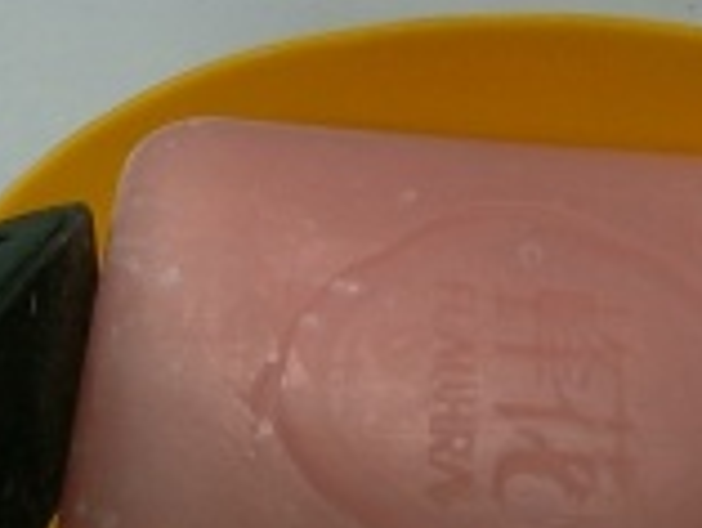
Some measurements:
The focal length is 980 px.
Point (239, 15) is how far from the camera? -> It's 0.180 m away.
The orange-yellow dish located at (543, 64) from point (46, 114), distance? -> Just about 0.126 m.
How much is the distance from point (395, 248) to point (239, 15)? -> approx 0.112 m
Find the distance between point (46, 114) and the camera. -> I'd say 0.187 m.
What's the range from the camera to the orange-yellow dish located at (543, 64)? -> The camera is 0.086 m from the orange-yellow dish located at (543, 64).
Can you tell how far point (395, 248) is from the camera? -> That's 0.080 m.
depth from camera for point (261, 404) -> 0.077 m, roughly.
